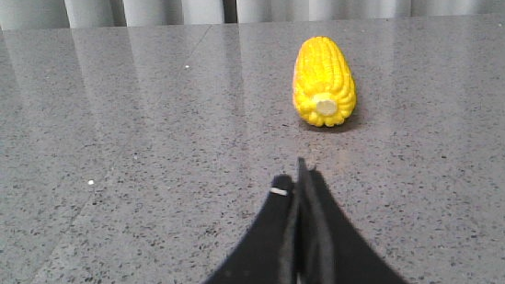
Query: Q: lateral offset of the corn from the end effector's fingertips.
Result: right 21 mm
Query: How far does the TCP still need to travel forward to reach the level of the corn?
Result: 235 mm
